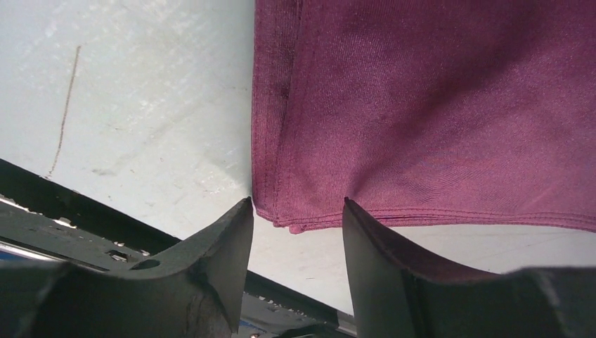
If I'm looking through this camera, how far away is the point at 34,177? [centimetres] Tell me briefly.
13.6 centimeters, roughly.
Who's closer to the camera, the point at 240,94 or the point at 197,177? Tell me briefly.
The point at 240,94.
9.3 centimeters: is the point at 425,271 farther than that from the camera? Answer yes or no.
no
Tell me the distance from the camera to the point at 192,310. [centimetres] Tell me briefly.
Maybe 6.4 centimeters.
